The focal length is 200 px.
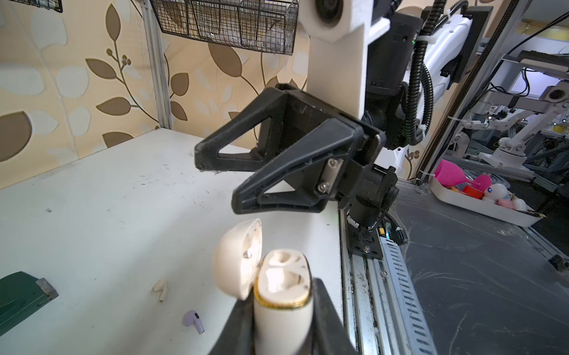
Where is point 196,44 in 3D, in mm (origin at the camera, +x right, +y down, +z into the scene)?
(-299, -426, 680)

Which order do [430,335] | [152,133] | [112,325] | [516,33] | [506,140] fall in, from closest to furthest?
[112,325]
[430,335]
[516,33]
[152,133]
[506,140]

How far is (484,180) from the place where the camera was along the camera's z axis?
65.9 cm

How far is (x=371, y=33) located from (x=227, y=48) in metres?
0.673

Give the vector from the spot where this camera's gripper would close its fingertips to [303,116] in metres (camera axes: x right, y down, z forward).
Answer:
(0.016, -0.096, 0.062)

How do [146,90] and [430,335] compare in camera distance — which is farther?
[146,90]

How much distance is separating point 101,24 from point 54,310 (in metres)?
0.650

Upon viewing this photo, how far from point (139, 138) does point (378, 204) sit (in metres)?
0.754

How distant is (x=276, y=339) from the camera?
0.215ft

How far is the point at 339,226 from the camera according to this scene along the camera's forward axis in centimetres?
46.6

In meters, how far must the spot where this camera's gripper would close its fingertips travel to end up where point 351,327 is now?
0.267

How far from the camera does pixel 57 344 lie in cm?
22.6

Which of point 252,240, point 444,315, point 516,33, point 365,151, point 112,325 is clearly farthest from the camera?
point 516,33

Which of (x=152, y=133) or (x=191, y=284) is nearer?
(x=191, y=284)

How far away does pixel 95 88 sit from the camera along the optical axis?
0.555 meters

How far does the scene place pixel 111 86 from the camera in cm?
59.6

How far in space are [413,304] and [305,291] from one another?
14.42 inches

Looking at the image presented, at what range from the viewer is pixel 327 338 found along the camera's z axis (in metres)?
0.062

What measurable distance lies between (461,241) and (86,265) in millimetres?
746

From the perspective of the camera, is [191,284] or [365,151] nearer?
[365,151]

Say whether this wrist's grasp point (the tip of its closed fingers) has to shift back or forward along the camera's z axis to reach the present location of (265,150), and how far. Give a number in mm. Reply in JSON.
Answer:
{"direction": "forward", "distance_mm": 85}

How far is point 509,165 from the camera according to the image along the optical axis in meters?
0.904

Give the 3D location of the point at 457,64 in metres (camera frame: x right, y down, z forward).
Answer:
(0.319, -0.195, 0.366)

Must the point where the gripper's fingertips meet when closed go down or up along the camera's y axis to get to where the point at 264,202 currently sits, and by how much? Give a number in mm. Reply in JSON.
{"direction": "up", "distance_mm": 36}

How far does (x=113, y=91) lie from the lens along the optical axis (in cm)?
60.3

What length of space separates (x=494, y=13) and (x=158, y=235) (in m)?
0.906

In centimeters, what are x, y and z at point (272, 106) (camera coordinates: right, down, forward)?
(-0.9, -5.2, 15.6)
